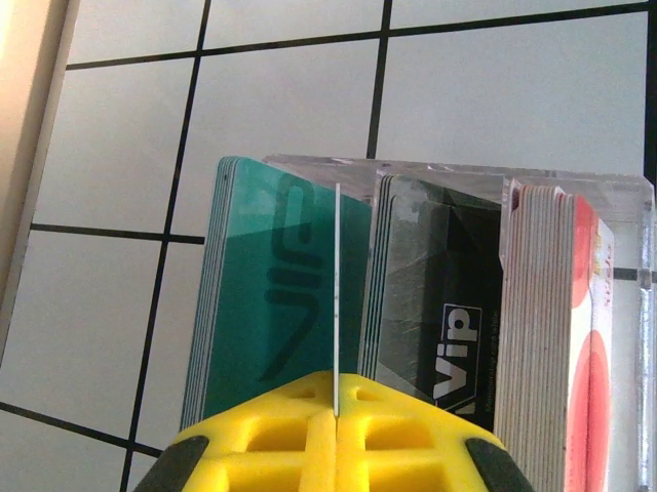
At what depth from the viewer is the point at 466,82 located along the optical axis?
0.166 m

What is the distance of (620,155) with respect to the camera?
14.3cm

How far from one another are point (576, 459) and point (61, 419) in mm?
227

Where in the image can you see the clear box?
(462, 169)

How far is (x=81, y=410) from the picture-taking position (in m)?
0.202

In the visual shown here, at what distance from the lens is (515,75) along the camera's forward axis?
16.0 cm

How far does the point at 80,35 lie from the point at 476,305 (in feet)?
0.915

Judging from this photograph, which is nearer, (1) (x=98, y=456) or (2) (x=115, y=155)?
(1) (x=98, y=456)

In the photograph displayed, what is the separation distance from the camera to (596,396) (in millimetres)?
107

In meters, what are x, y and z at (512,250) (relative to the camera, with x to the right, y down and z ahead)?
(0.046, 0.001, 0.100)

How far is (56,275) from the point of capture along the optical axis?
222 millimetres

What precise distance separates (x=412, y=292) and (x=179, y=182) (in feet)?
0.485

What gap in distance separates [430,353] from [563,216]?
46mm

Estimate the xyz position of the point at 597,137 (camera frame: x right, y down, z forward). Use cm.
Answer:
(9.9, -4.0, 14.7)

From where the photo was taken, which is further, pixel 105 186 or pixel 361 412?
pixel 105 186

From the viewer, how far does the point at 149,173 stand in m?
0.212

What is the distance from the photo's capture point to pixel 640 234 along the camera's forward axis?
13.8 cm

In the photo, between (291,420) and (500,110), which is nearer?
(291,420)
